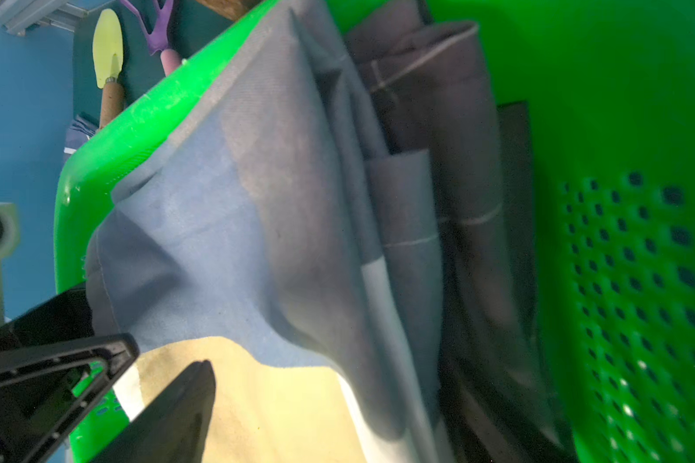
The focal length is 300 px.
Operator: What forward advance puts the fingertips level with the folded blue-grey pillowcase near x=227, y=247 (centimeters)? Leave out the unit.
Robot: 3.7
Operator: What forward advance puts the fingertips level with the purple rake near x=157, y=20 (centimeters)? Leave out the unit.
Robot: 30.8
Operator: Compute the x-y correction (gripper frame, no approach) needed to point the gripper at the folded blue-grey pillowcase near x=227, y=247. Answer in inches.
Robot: left 1.4 and up 1.1
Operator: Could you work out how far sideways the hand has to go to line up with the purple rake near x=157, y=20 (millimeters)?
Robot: left 177
